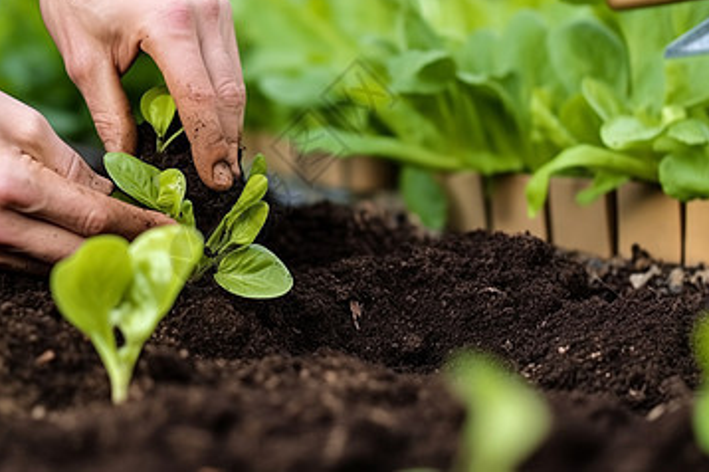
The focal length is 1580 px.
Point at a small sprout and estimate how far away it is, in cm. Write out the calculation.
Position in the image: (234, 225)
Edge pixels: (141, 98), (282, 294)
Apparent size = sqrt((282 - 141)**2 + (294 - 98)**2) = 241 px
Actual size ~ 11.3 cm
Distance = focal length * actual size / apparent size = 1580 * 11.3 / 241 = 74.1 cm
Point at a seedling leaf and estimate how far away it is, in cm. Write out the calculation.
Position in the image: (123, 292)
Edge pixels: (92, 342), (167, 227)
Apparent size = sqrt((167 - 92)**2 + (342 - 227)**2) = 137 px
Actual size ~ 5.3 cm
Distance = focal length * actual size / apparent size = 1580 * 5.3 / 137 = 61.1 cm
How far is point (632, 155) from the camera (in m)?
0.93
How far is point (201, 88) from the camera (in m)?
0.74
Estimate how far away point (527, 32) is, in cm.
100.9
